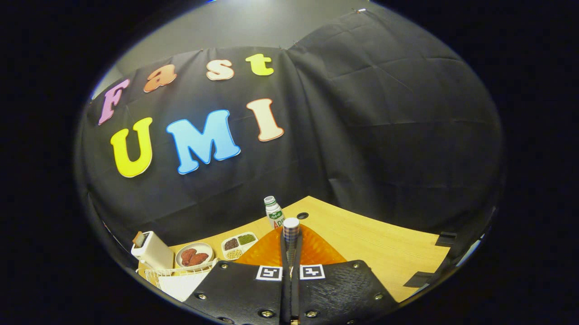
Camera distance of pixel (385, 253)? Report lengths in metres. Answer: 0.293 metres
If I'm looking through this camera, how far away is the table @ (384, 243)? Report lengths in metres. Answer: 0.333 metres
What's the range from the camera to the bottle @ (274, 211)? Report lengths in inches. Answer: 18.1 inches
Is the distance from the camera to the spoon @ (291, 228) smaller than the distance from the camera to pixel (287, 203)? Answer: yep
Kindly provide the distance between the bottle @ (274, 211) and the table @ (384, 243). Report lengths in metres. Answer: 0.382 metres
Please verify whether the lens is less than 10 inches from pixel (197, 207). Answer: nope
